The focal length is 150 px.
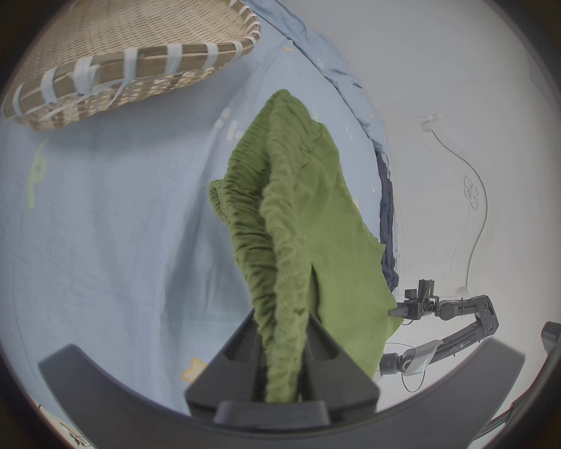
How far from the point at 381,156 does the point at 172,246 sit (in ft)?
3.032

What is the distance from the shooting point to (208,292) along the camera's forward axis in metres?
0.112

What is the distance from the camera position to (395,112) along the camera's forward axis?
40.80 inches

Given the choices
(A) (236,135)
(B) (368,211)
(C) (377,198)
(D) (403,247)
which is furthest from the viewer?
(D) (403,247)

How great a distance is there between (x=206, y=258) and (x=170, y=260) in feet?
0.093

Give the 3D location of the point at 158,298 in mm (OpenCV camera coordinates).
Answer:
(-88, 53, 84)

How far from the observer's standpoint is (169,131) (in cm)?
9.7

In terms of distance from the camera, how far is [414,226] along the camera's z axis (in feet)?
2.515

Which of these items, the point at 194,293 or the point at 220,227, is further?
the point at 220,227

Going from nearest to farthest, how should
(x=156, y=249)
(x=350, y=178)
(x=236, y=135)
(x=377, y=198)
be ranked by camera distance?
(x=156, y=249) → (x=236, y=135) → (x=350, y=178) → (x=377, y=198)

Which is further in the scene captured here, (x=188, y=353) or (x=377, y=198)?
(x=377, y=198)

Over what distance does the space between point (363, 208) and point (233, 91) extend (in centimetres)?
40.1

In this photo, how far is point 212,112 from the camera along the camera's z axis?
123 millimetres

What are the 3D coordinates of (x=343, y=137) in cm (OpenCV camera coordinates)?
(17.6, -24.3, 36.8)

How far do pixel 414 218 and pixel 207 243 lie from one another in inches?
44.59

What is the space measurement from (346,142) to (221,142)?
1.238 feet

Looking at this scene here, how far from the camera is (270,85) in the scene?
0.624 feet

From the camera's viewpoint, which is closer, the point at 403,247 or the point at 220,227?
the point at 220,227

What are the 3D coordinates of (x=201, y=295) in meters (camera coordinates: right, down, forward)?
(-0.064, 0.057, 0.107)

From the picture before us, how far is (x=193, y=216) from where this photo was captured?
0.111 meters

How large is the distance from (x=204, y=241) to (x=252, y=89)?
0.205 metres

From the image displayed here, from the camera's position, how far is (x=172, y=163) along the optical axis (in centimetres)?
10.0

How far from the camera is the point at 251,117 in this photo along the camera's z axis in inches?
6.26
